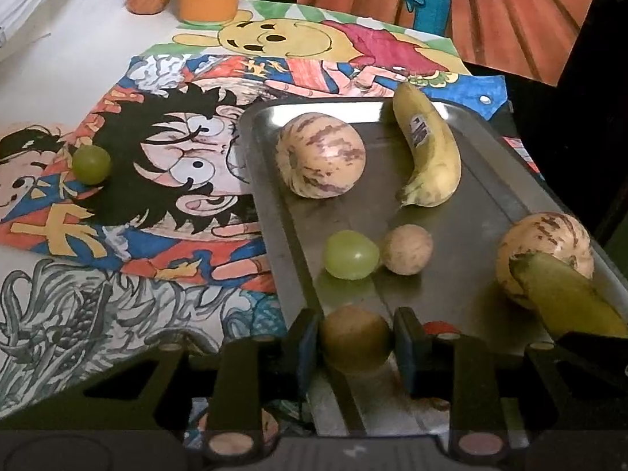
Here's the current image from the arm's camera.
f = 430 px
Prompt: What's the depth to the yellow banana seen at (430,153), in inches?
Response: 10.6

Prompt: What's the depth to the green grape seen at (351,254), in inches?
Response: 8.2

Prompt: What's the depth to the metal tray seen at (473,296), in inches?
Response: 8.8

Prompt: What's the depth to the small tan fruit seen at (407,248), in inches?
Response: 8.3

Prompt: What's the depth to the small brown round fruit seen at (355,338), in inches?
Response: 5.4

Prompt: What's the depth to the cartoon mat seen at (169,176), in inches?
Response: 9.9

